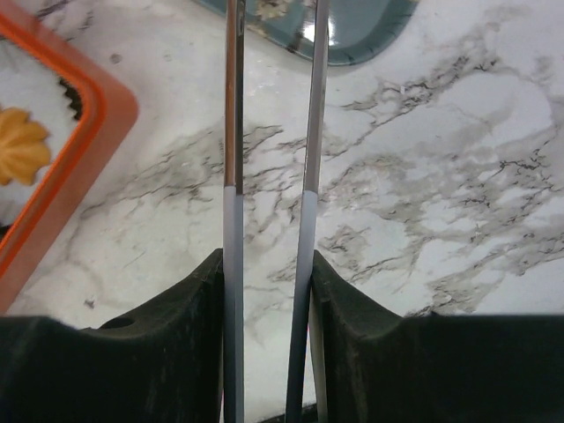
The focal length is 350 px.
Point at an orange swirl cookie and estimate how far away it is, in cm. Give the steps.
Position in the image: (24, 152)
Edges: (25, 111), (25, 184)
Apparent span = 184 - 111 = 73 px
Physical span: about 4.1 cm
Distance = focal length * physical span / apparent span = 350 * 4.1 / 73 = 19.7 cm
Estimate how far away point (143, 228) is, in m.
0.221
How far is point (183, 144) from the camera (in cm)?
20.9
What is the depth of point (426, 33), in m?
0.206
